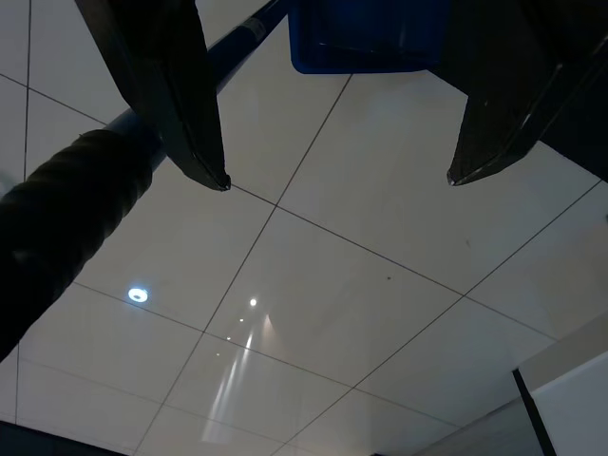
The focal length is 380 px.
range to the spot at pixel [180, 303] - 98 centimeters.
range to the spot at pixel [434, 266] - 87 centimeters.
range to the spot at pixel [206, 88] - 9 centimeters.
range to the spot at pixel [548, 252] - 83 centimeters.
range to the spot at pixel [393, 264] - 88 centimeters.
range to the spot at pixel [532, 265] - 85 centimeters.
